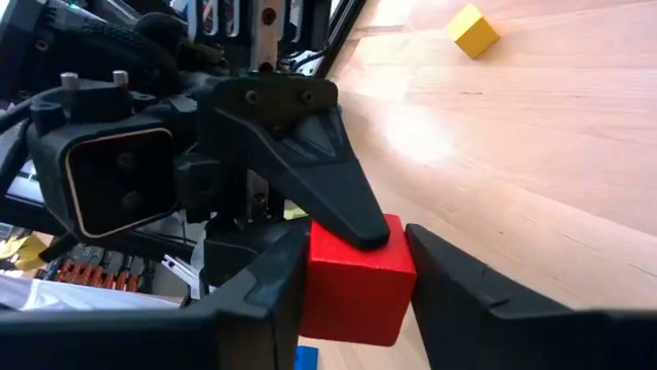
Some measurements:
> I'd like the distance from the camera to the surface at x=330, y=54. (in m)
0.61 m
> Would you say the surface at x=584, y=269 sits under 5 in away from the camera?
no
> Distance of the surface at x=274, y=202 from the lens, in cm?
17 cm
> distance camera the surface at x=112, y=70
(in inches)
7 in
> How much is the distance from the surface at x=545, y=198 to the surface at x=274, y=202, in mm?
176 mm
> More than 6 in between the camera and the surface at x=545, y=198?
yes
